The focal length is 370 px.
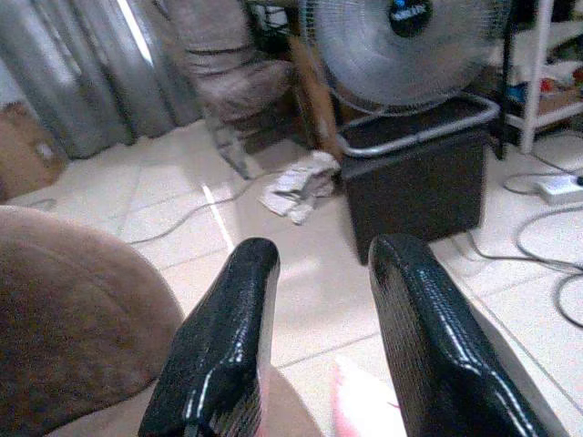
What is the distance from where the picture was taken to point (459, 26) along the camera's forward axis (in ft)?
2.83

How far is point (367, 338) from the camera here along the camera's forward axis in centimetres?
89.7

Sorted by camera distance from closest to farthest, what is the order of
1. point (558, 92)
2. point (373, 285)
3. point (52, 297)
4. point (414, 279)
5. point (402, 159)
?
point (414, 279), point (373, 285), point (52, 297), point (402, 159), point (558, 92)

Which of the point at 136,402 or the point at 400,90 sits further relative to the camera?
the point at 400,90

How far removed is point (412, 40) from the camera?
0.85m

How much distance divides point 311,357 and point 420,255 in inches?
34.60

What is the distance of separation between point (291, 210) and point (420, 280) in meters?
1.31

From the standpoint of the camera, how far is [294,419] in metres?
0.46

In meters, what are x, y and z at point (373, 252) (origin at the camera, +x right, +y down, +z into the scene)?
(0.021, 0.009, 0.099)

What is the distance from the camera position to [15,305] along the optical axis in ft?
1.40

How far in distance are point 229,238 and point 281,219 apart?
20.1cm

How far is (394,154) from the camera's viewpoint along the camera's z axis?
929 millimetres

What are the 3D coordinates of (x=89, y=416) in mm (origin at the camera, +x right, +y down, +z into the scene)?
(-272, 265, 494)

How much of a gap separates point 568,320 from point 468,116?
1.708ft

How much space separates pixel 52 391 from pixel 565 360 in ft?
2.95

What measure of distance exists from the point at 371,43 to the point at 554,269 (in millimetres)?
712

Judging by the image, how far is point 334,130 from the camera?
3.779 ft

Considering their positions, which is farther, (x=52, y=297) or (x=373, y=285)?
(x=52, y=297)

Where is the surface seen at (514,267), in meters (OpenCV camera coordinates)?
(0.567, 0.127, 0.956)

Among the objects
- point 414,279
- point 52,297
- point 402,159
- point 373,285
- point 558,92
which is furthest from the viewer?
point 558,92

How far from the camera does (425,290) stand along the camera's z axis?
6.8cm

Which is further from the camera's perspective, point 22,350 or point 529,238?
point 529,238

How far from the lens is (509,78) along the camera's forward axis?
1.21 meters
